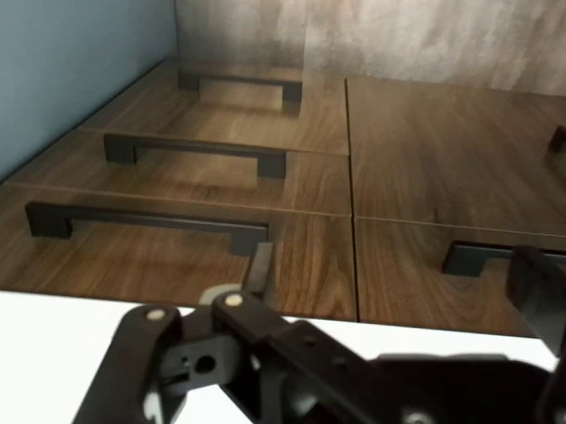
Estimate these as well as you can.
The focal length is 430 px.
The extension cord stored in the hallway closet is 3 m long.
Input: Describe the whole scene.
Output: Brown wood-grain cabinet fronts with dark bar handles fill much of the view, with a blue-grey surface at the left and a bright white area below. Dark parts of a gripper reach in from the bottom and right edges.
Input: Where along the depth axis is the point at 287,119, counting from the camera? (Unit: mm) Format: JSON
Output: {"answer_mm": 715}
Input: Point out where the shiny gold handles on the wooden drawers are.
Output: The handles on the wooden drawers are dark, not shiny gold, and they run across the drawer fronts.
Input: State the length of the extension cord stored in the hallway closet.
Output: 3 m
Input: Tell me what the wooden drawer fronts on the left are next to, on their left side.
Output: The wooden drawer fronts are next to a plain blue-grey surface.
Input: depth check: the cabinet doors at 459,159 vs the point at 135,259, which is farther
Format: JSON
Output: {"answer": "cabinet doors at 459,159"}
